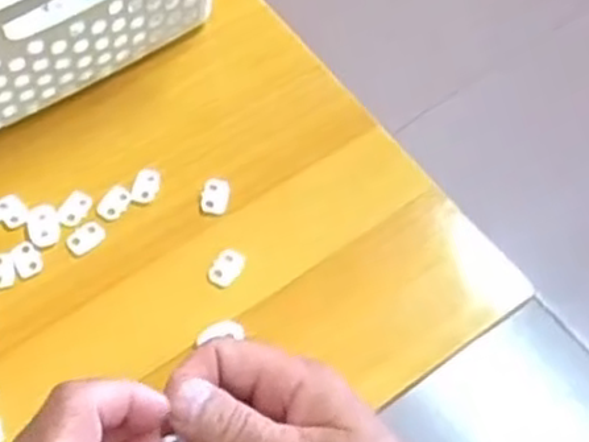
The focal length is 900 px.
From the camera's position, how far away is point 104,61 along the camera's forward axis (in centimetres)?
47.5

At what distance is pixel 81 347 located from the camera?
1.418 feet

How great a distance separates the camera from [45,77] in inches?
17.95

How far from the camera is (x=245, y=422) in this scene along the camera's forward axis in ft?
1.128

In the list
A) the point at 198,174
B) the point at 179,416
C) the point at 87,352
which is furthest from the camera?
the point at 198,174

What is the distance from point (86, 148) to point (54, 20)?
8.1 cm

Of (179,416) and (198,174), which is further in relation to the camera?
(198,174)

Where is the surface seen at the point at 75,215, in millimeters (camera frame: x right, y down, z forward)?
(-114, -3, 462)

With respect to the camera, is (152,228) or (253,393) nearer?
(253,393)

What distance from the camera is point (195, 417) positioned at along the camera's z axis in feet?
1.136

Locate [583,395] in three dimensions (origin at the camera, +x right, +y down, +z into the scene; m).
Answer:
(0.293, 0.177, 0.956)

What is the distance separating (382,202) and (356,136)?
3.9cm

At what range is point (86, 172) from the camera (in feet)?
1.561

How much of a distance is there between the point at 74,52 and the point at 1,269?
11.6 cm

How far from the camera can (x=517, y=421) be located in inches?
38.23

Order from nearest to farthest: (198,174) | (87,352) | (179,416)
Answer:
1. (179,416)
2. (87,352)
3. (198,174)

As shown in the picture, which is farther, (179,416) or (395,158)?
(395,158)

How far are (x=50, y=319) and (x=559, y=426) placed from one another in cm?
67.0

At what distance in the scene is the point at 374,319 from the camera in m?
0.479

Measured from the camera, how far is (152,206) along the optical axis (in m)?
0.467

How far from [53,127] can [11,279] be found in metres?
0.092

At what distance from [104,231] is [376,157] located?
14.7 centimetres

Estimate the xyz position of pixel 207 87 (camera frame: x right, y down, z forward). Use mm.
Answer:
(-49, -74, 501)
